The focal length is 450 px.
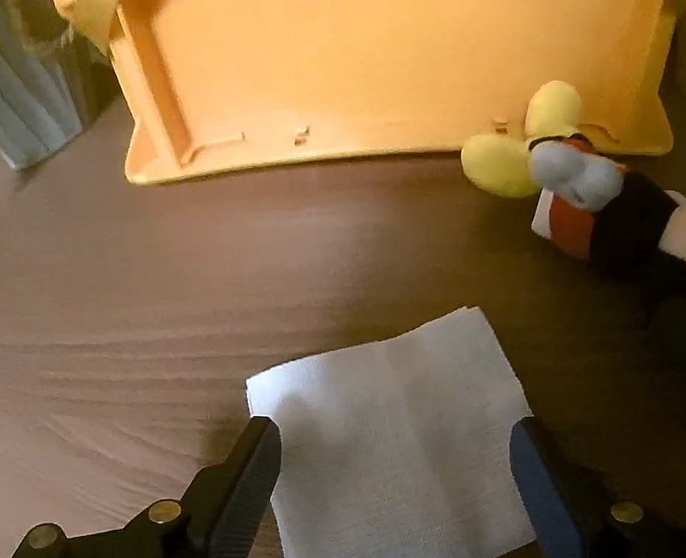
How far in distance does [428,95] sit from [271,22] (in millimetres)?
75

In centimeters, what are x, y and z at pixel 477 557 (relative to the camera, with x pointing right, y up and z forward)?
(3.5, -7.5, 10.0)

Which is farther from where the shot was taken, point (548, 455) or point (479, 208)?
point (479, 208)

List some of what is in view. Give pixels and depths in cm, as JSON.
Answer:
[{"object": "bench", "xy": [72, 324], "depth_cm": 17.5}, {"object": "folded white cloth", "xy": [401, 471], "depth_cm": 11.8}]

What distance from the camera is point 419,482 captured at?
115mm

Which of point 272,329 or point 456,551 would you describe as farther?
point 272,329

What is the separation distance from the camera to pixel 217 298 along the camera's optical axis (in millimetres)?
169

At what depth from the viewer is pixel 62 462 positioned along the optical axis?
0.135 metres

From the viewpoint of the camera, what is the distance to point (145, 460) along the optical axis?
13.2cm

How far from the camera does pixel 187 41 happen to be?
165 mm

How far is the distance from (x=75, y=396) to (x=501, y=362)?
6.27 inches

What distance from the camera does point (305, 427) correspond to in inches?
5.09

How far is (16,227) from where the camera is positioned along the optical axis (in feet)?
0.776

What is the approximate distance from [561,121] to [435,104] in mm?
56

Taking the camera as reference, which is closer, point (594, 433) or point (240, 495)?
point (240, 495)

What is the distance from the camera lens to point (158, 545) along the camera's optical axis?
0.066m

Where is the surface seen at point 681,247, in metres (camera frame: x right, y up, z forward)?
(0.098, 0.011, 0.104)

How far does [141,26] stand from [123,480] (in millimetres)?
174
